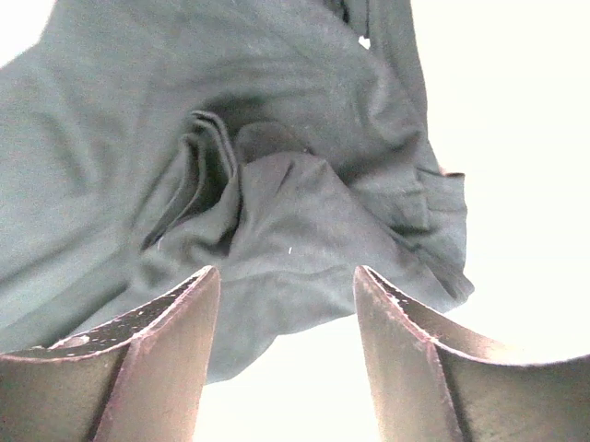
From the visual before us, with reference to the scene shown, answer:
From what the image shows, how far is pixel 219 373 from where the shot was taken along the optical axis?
0.916 feet

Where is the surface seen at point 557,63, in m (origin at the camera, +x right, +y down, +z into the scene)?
(0.157, -0.097, 0.214)

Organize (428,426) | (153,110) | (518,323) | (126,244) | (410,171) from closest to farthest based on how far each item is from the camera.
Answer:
(428,426), (410,171), (153,110), (126,244), (518,323)

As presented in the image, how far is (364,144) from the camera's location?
0.716ft

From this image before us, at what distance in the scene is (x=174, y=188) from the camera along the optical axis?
230 millimetres

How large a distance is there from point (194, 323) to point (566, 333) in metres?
0.32

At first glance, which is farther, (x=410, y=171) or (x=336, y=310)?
(x=336, y=310)

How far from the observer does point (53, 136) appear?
22.6 cm

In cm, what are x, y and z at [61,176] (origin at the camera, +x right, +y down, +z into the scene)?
(-15.4, -3.2, 23.6)

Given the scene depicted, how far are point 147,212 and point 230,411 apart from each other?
19.4 centimetres

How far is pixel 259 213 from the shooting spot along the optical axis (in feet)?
0.62

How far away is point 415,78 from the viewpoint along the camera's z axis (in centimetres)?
21.6

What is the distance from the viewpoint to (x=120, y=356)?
0.06 m

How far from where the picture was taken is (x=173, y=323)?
0.09m

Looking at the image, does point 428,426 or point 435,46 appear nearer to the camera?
point 428,426

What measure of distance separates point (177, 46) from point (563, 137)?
0.814 feet

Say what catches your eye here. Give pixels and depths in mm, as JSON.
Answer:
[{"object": "table", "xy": [516, 138], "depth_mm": 231}]

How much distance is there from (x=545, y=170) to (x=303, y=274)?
17.6 cm
